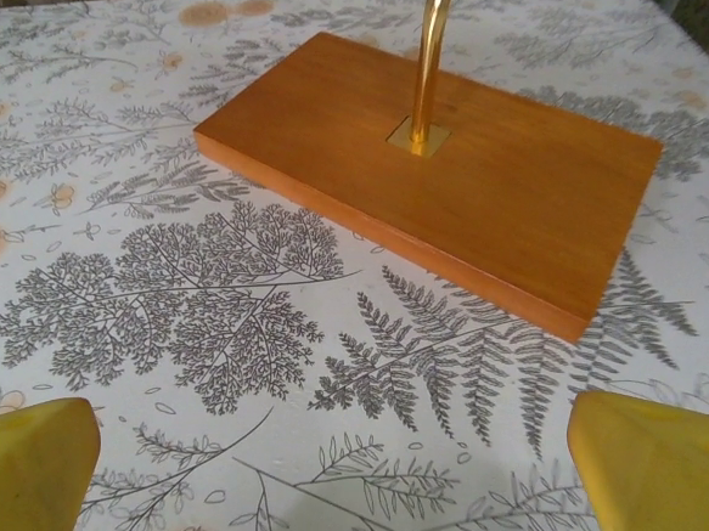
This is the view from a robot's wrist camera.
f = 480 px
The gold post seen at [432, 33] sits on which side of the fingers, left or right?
Right
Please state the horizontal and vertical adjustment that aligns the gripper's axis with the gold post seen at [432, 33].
44 millimeters right, then 66 millimeters up
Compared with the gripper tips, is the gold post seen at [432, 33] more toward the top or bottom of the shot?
Top
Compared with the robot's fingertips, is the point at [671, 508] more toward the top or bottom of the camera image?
Bottom
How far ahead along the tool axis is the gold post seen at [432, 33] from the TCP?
148 millimeters
